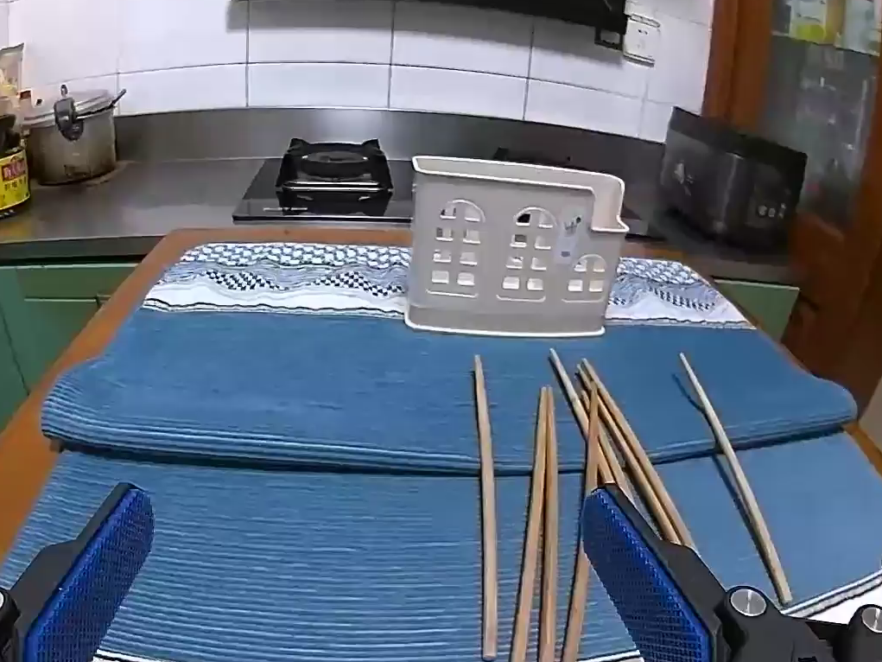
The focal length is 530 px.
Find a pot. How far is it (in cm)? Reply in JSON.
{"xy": [72, 144], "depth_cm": 93.3}
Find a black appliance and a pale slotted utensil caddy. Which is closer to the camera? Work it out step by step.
Black appliance: pixel (730, 183), depth ≈ 80.0 cm
Pale slotted utensil caddy: pixel (514, 249), depth ≈ 42.5 cm
Comparison: 42.5 < 80.0
Closer to the camera: pale slotted utensil caddy
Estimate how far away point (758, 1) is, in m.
0.844
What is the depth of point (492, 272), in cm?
43.7
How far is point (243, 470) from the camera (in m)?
0.323
